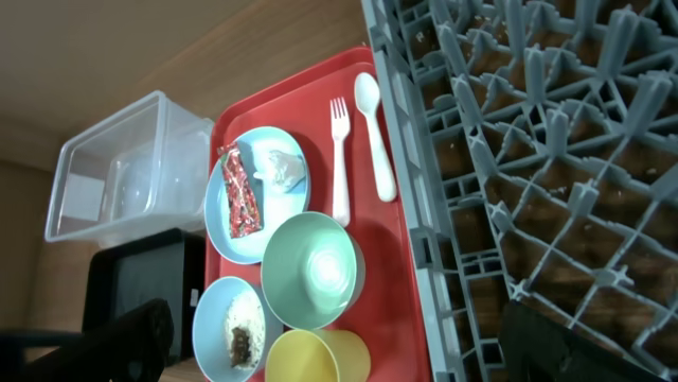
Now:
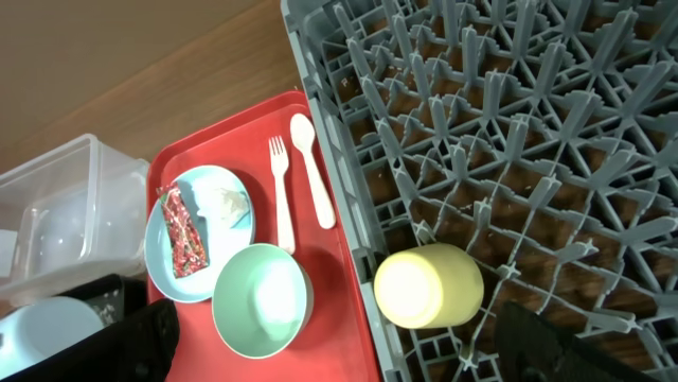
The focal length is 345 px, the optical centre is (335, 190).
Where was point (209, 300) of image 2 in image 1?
[258, 265]
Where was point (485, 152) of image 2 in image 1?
[594, 122]
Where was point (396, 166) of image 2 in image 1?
[473, 134]
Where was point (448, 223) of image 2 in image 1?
[532, 207]
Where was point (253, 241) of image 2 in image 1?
[306, 208]
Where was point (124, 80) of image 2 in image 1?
[197, 39]
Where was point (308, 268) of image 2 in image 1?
[362, 243]
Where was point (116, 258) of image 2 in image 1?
[180, 213]
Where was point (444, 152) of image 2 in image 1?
[536, 121]
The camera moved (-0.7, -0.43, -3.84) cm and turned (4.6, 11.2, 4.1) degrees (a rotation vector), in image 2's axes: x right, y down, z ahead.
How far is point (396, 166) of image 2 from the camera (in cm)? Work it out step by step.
Same point in image 1: (473, 134)
Lens distortion: small
Corrected for the turn = (473, 134) rotated by (-4.6, -11.2, -4.1) degrees = (396, 158)
Disparity in y = 158 - 166 = -8 px, too small to triangulate
Estimated depth ≈ 39.1 cm
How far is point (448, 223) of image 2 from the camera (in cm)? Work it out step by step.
Same point in image 1: (532, 207)
Lens distortion: small
Corrected for the turn = (532, 207) rotated by (-4.6, -11.2, -4.1) degrees = (453, 222)
Disparity in x = 453 - 448 = 5 px, too small to triangulate
Estimated depth ≈ 36.0 cm
